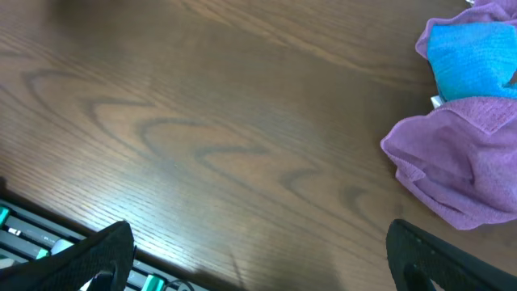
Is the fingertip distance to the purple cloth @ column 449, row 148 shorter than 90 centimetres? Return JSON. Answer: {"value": true}
